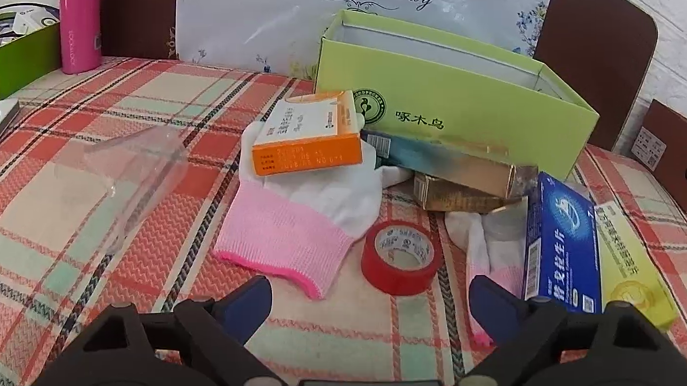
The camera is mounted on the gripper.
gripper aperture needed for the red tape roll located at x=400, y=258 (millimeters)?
45 mm
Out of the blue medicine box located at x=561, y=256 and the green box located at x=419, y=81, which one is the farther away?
That would be the green box.
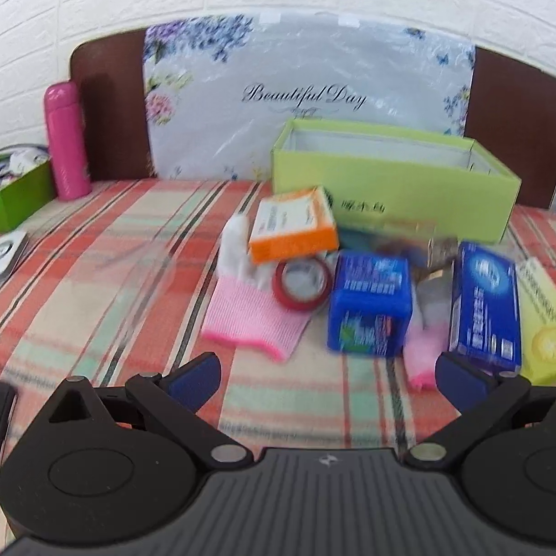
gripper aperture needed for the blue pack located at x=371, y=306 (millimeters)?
53 mm
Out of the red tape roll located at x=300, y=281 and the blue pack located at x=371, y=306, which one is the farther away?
That would be the red tape roll.
